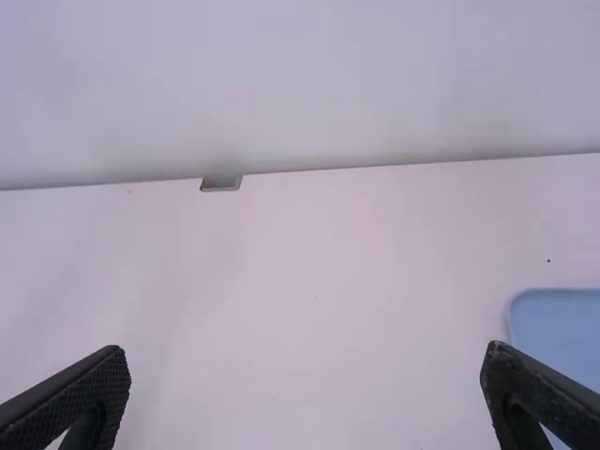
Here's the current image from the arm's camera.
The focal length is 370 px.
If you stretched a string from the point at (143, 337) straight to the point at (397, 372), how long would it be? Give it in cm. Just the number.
28.1
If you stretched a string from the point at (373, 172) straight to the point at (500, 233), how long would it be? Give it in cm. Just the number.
18.1
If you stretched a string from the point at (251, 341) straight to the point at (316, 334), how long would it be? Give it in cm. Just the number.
7.0
